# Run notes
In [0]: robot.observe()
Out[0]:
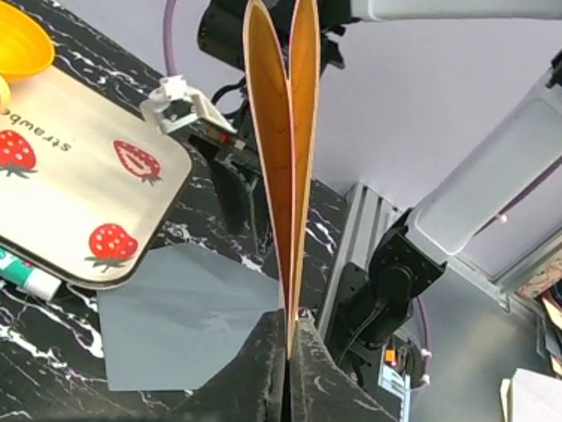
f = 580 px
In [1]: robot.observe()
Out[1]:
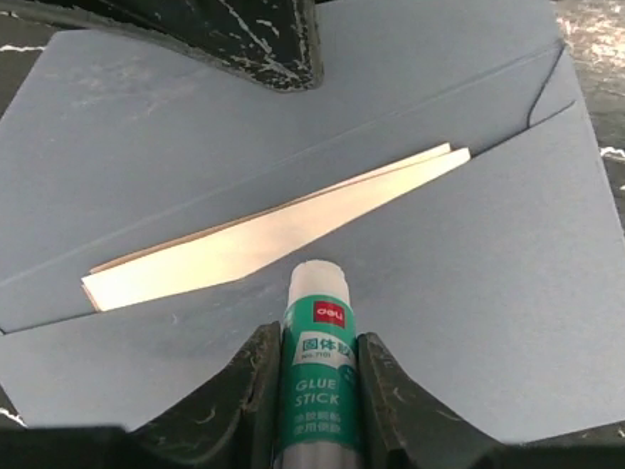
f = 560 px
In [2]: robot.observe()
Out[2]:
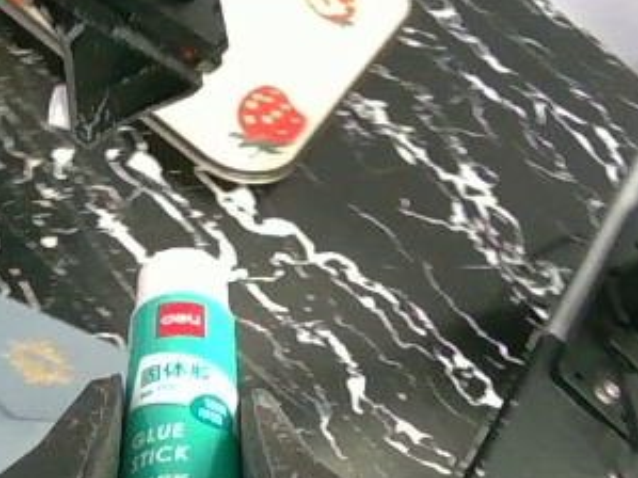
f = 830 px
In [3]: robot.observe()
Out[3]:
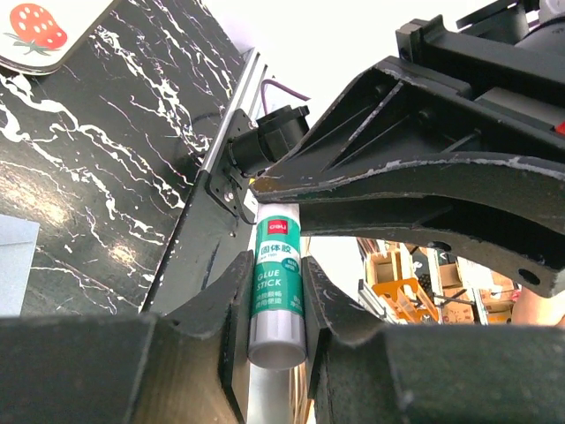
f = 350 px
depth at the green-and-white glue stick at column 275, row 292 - 11.7 cm
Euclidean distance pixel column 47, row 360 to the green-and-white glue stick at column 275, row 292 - 8.9 cm
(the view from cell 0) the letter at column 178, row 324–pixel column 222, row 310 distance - 5.7 cm
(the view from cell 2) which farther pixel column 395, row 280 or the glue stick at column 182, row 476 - pixel column 395, row 280
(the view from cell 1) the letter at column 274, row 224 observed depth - 16.7 cm
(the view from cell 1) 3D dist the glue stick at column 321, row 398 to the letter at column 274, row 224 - 6.7 cm
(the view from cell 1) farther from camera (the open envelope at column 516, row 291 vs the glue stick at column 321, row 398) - the open envelope
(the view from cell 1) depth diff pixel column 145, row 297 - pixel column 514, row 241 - 3.3 cm
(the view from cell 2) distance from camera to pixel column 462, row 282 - 55.5 cm
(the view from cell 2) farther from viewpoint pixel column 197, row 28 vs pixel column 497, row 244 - pixel column 497, row 244
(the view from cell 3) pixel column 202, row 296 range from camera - 9.3 cm
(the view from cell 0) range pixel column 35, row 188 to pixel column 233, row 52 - 22.6 cm
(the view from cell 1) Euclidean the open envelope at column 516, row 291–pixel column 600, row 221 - 2.9 cm
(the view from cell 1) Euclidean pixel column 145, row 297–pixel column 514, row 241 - 11.7 cm
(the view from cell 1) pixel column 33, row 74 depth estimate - 17.5 cm
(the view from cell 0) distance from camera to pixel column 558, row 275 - 93.6 cm
